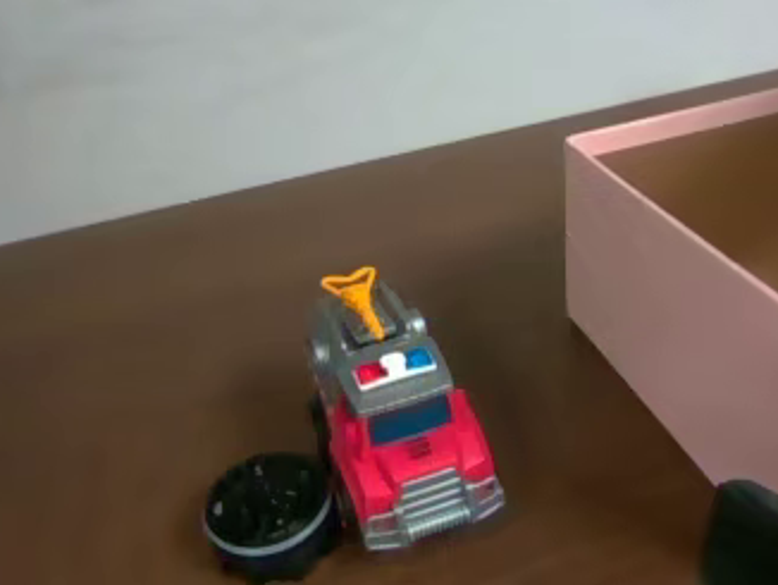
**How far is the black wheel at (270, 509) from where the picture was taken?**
Close to 0.305 m.

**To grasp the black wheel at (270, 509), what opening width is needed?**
I'd put it at 0.053 m.

